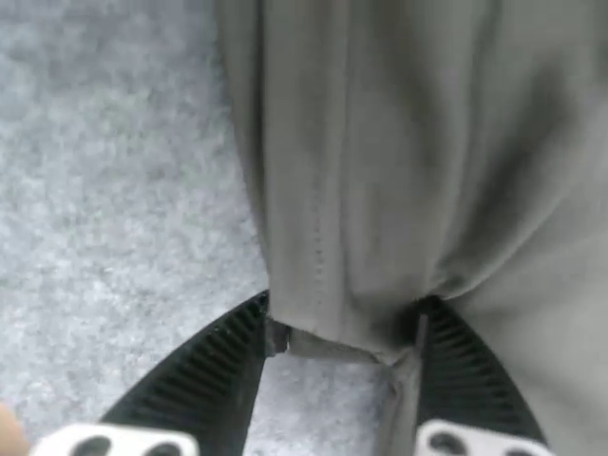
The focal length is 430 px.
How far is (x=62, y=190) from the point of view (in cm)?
10.2

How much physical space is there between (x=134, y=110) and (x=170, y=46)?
0.016 m

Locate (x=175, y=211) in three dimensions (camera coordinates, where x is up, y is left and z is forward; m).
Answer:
(0.004, 0.034, 0.105)

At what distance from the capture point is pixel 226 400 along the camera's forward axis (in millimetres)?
89

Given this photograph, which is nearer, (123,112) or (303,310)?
(123,112)

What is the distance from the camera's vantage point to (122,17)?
85 millimetres

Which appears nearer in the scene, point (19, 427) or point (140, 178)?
point (140, 178)

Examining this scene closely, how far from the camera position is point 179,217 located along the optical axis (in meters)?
0.106

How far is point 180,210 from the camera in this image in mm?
105

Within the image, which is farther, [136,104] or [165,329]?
[165,329]

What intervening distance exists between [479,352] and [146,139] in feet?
0.293

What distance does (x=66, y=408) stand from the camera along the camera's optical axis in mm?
133

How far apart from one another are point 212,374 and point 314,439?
0.207 ft

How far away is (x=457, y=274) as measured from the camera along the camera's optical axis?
0.388 feet

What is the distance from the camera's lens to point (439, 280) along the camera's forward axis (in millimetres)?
120

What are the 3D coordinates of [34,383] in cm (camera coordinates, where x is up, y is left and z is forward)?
(-4.7, 8.4, 12.9)

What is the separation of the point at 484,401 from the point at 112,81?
10.0cm

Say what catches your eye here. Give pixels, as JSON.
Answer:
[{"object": "dark green shirt", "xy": [381, 142]}]
